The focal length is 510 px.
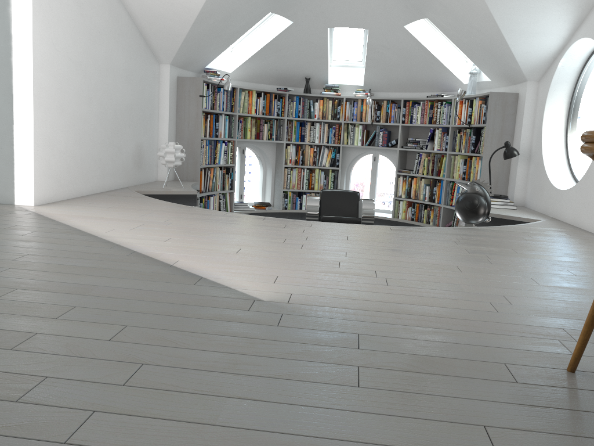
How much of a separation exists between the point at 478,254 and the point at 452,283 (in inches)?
32.7

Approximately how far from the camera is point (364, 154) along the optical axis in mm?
8754

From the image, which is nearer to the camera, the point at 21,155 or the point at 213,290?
the point at 213,290

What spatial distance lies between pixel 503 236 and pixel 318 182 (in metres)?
4.71

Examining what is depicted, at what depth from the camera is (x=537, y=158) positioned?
5.89 meters

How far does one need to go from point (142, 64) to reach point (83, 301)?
456cm

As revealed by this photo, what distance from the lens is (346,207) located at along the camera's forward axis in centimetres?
660

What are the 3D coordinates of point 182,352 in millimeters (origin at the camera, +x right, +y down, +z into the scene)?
(-349, 440, 1567)

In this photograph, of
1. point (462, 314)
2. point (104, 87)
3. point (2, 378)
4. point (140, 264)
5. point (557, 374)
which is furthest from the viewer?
point (104, 87)

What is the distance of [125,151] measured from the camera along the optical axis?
223 inches

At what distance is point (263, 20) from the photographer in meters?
7.28

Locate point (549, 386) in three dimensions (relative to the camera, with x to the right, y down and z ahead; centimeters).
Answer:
(73, 52, 148)

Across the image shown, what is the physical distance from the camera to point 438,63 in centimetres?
724

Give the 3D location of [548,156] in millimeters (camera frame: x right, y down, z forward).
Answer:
(2798, -567, 5722)

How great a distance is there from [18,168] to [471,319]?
362 centimetres

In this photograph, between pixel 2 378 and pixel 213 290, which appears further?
pixel 213 290

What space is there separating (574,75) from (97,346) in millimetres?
5688

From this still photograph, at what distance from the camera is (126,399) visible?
127 centimetres

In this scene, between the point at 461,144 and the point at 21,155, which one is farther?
the point at 461,144

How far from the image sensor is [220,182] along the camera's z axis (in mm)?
7568

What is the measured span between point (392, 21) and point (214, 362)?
638 cm

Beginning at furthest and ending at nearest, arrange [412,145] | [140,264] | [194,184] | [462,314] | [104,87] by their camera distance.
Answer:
1. [412,145]
2. [194,184]
3. [104,87]
4. [140,264]
5. [462,314]

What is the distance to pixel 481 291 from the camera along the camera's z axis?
2.42 metres
